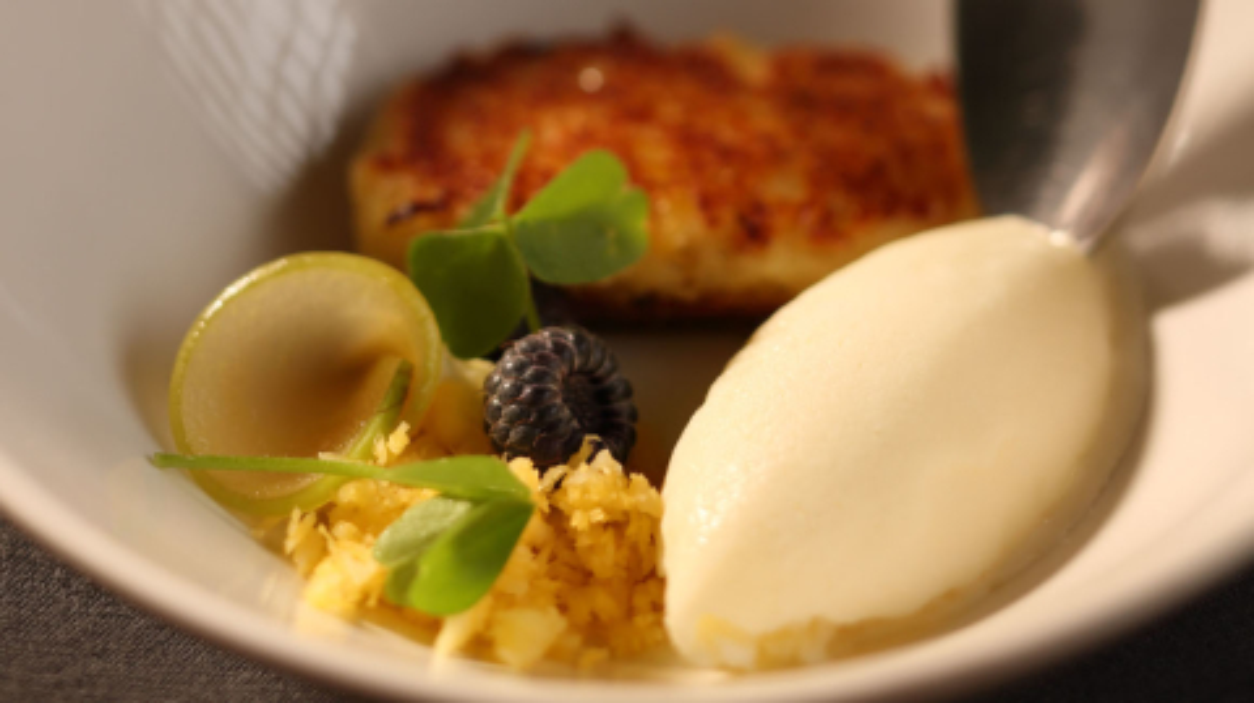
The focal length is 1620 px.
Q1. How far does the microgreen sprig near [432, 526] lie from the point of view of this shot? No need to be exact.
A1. 7 inches

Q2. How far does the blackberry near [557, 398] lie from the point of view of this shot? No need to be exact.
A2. 7 inches

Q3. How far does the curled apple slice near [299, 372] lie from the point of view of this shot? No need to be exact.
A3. 7 inches

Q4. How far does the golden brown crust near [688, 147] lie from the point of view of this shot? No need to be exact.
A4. 9 inches

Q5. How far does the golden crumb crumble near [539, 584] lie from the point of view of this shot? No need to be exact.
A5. 7 inches

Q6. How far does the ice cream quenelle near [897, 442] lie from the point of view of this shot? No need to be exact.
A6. 7 inches

